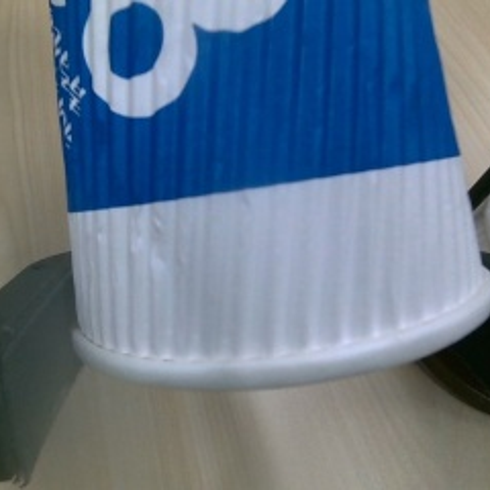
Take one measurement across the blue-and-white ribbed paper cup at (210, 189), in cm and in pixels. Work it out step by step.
Physical size ≈ 5.8 cm
Opposite edges: (70, 200), (460, 172)
Apparent size = √((460 − 70)² + (200 − 172)²) = 391 px
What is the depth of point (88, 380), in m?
0.178
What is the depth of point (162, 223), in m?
0.062
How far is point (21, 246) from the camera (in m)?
0.204
